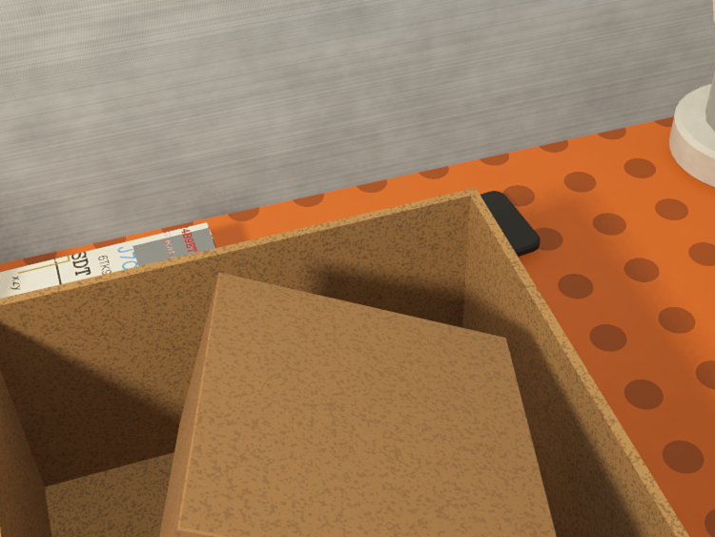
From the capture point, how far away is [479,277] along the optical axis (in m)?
0.693

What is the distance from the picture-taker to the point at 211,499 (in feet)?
1.380

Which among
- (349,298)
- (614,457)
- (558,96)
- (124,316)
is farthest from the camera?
(558,96)

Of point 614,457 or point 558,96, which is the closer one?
point 614,457

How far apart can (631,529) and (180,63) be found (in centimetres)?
73.6

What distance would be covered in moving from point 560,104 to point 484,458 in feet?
2.928

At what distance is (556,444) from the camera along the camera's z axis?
628mm

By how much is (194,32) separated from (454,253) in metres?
0.515

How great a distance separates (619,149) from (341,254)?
1.279 ft

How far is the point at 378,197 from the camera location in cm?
93.1

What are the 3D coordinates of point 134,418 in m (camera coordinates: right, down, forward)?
(-0.141, 0.095, 0.714)

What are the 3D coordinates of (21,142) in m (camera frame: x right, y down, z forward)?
(-0.340, -0.127, 1.137)

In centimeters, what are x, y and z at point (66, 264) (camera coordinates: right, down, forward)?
(-21.3, -0.3, 82.4)

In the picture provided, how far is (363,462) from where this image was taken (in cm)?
46.5

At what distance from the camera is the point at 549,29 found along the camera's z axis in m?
1.239

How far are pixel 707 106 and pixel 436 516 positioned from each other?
1.969 ft

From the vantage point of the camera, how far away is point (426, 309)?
28.74 inches

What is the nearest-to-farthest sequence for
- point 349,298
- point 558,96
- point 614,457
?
point 614,457 → point 349,298 → point 558,96

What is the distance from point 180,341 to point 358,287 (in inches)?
4.48

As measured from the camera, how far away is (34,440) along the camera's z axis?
27.50 inches

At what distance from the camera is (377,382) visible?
1.697 ft

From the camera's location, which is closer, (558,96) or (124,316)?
(124,316)

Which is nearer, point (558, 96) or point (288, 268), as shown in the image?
point (288, 268)
